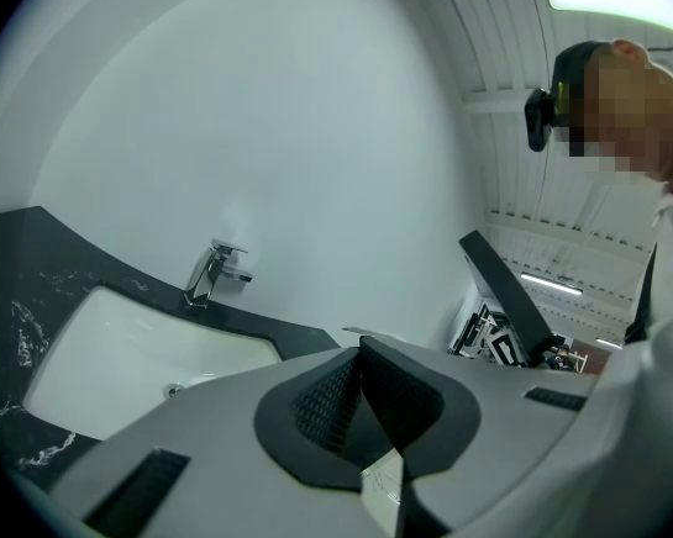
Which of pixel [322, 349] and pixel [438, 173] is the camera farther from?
pixel [438, 173]
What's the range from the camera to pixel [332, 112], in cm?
~49.5 centimeters
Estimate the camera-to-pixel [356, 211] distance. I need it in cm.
~70.2 centimeters
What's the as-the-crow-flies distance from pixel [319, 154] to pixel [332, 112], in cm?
~15.8 centimeters
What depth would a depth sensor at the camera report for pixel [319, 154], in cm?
~53.3 centimeters
